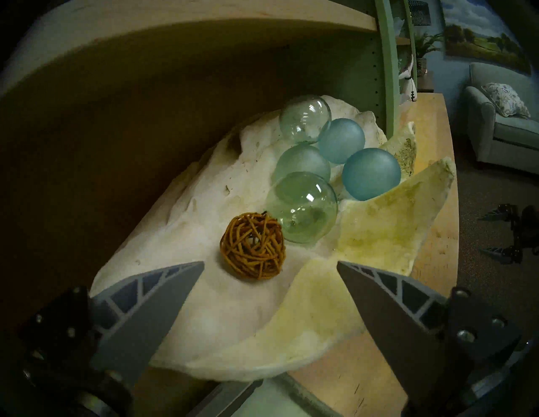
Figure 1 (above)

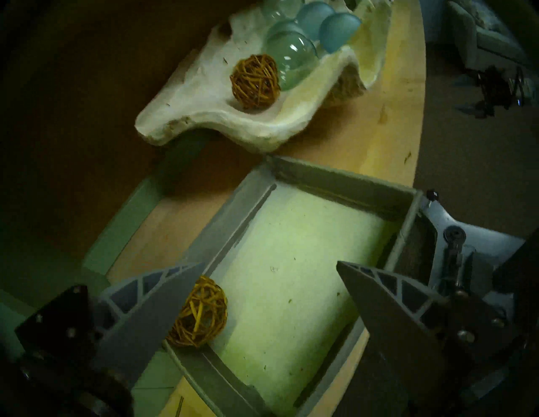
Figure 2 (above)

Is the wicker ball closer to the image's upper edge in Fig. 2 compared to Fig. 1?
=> yes
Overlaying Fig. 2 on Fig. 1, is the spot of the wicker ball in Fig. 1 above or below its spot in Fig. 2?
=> below
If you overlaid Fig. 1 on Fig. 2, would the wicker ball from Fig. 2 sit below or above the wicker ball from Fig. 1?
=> above
